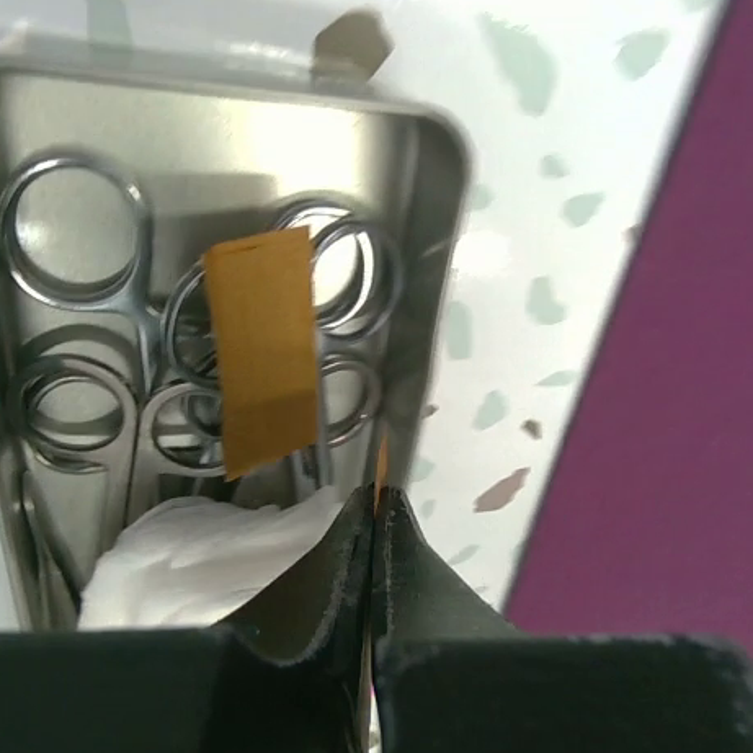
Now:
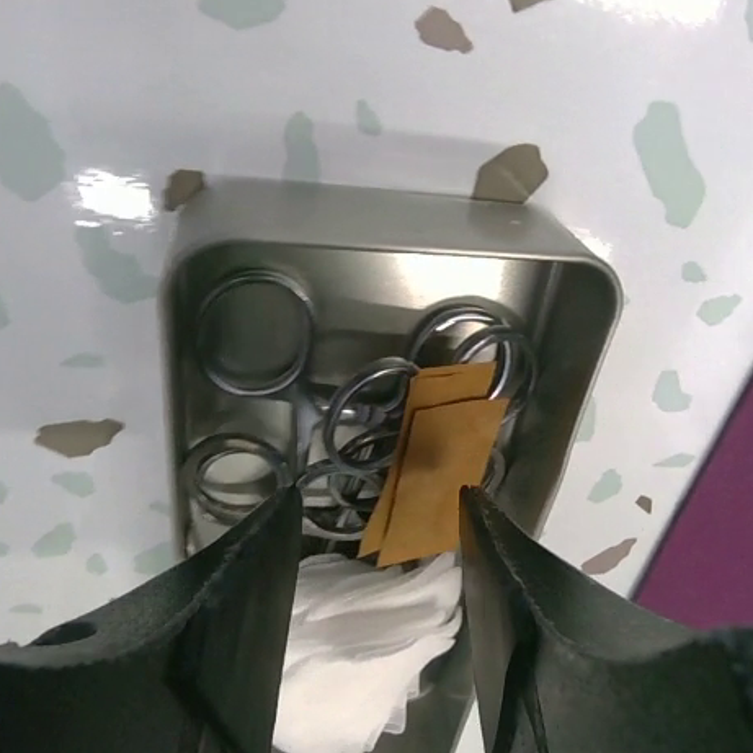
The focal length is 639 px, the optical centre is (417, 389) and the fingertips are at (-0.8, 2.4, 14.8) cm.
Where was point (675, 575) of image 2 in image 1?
[570, 506]
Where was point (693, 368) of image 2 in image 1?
[565, 273]
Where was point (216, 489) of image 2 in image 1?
[50, 427]
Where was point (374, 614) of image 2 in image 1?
[250, 554]
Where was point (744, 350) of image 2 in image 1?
[613, 253]
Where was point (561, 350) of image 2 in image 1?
[422, 240]
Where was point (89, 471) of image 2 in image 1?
out of view
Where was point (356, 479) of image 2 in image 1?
[217, 403]
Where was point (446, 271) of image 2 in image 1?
[291, 149]
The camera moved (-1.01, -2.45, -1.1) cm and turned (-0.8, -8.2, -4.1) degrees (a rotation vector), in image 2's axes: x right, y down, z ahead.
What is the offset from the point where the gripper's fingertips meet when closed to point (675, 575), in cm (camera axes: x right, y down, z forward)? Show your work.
In image 1: (570, 506)
Lens distortion: small
With the camera's turn undone = (570, 506) rotated by (0.8, 8.2, 4.1) degrees = (661, 516)
Shift in y = 516 - 575 = -59 px
Pixels from centre = 516 - 389 = 127 px
Depth = (focal length · move down - pixels from centre · move ahead) / shift = (639 · (-2.45) - 127 · (-1.1)) / (-59) = (-1565.55 - (-139.7)) / (-59) = -1425.85 / (-59) = 24.2 cm
Right of the camera = (x - centre x) · depth / focal length = (675 - 417) · 24.2 / 639 = 9.8 cm
Down from the camera = (y - centre y) · depth / focal length = (575 - 389) · 24.2 / 639 = 7.0 cm
From the fingertips = (right, down, depth) - fingertips = (9.8, 7.0, 24.2) - (-0.8, 2.4, 14.8) = (10.6, 4.6, 9.4) cm
Between the fingers? no
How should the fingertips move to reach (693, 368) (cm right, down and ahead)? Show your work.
In image 1: (565, 273)
Lens distortion: small
With the camera's turn undone = (565, 273) rotated by (0.8, 8.2, 4.1) degrees = (675, 273)
Shift in y = 273 - 368 = -95 px
Pixels from centre = 273 - 389 = -116 px
Depth = (focal length · move down - pixels from centre · move ahead) / shift = (639 · (-2.45) - (-116) · (-1.1)) / (-95) = (-1565.55 - 127.6) / (-95) = -1693.15 / (-95) = 17.8 cm
Right of the camera = (x - centre x) · depth / focal length = (693 - 417) · 17.8 / 639 = 7.7 cm
Down from the camera = (y - centre y) · depth / focal length = (368 - 389) · 17.8 / 639 = -0.6 cm
From the fingertips = (right, down, depth) - fingertips = (7.7, -0.6, 17.8) - (-0.8, 2.4, 14.8) = (8.5, -3.0, 3.0) cm
Between the fingers? no
